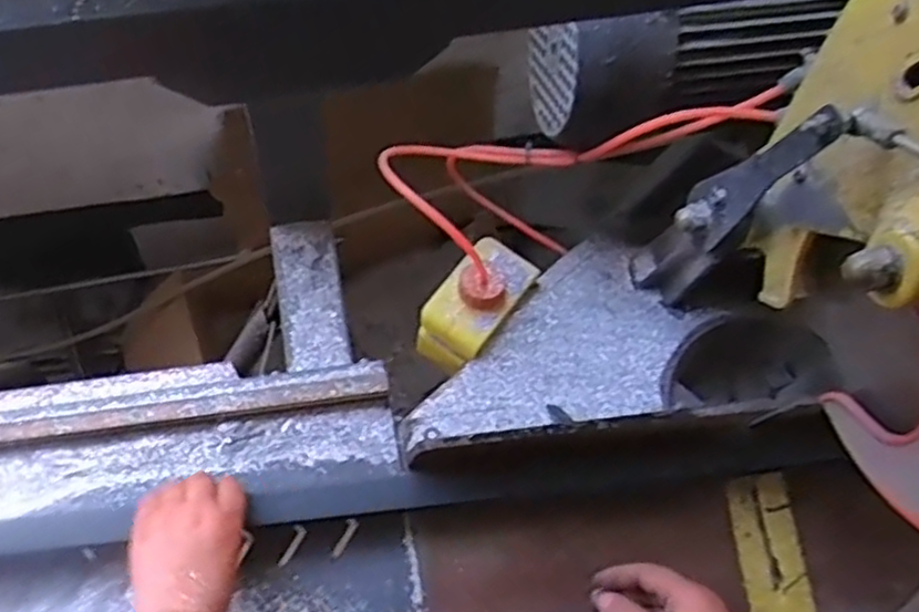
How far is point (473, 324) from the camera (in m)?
0.669
